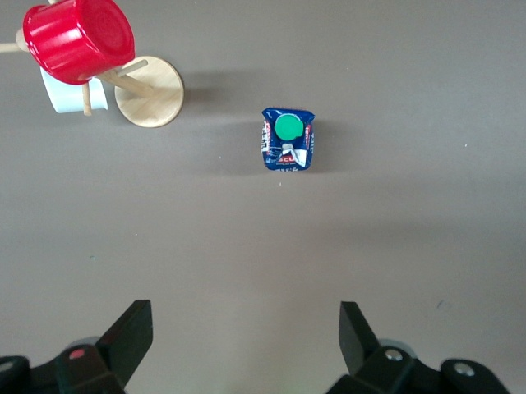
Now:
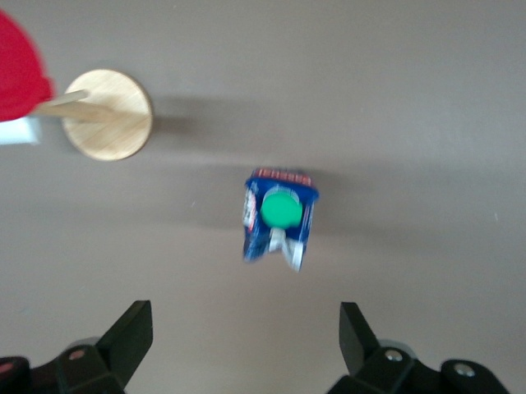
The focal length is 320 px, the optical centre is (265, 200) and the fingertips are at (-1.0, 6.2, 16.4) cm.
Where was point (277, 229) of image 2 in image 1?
[287, 144]
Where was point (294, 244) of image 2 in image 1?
[299, 150]
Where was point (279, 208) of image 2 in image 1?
[287, 125]
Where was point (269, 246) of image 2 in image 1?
[282, 154]
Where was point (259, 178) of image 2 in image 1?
[271, 108]
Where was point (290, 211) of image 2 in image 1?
[295, 127]
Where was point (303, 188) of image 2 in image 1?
[303, 112]
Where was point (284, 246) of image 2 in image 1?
[293, 152]
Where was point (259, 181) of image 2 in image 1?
[271, 111]
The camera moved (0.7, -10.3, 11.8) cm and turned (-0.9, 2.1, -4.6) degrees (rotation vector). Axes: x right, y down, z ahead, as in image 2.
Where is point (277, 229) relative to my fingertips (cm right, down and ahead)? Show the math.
In image 1: (287, 144)
Lens distortion: small
With the camera's turn undone = (287, 144) rotated by (0.9, -2.1, 4.6) degrees = (280, 140)
Shift in y = 140 − 229 = -89 px
Pixels from centre = 140 − 200 = -60 px
Depth = (focal length × move down − pixels from centre × move ahead) ÷ shift = (320 × (-10.3) − (-60) × 11.8) ÷ (-89) = (-3296 − (-708)) ÷ (-89) = -2588 ÷ (-89) = 29.1 cm
Right of the camera = (x − centre x) × depth ÷ focal length = (277 − 265) × 29.1 ÷ 320 = 1.1 cm
Down from the camera = (y − centre y) × depth ÷ focal length = (229 − 200) × 29.1 ÷ 320 = 2.6 cm
From the fingertips = (right, down, depth) − fingertips = (1.1, 2.6, 29.1) − (-1.0, 6.2, 16.4) = (2.1, -3.6, 12.7) cm
Between the fingers? no
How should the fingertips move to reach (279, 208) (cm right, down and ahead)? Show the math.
In image 1: (287, 125)
Lens distortion: small
With the camera's turn undone = (287, 125) rotated by (0.9, -2.1, 4.6) degrees = (281, 121)
Shift in y = 121 − 208 = -87 px
Pixels from centre = 121 − 200 = -79 px
Depth = (focal length × move down − pixels from centre × move ahead) ÷ shift = (320 × (-10.3) − (-79) × 11.8) ÷ (-87) = (-3296 − (-932.2)) ÷ (-87) = -2363.8 ÷ (-87) = 27.2 cm
Right of the camera = (x − centre x) × depth ÷ focal length = (279 − 265) × 27.2 ÷ 320 = 1.2 cm
Down from the camera = (y − centre y) × depth ÷ focal length = (208 − 200) × 27.2 ÷ 320 = 0.7 cm
From the fingertips = (right, down, depth) − fingertips = (1.2, 0.7, 27.2) − (-1.0, 6.2, 16.4) = (2.2, -5.5, 10.8) cm
Between the fingers? no
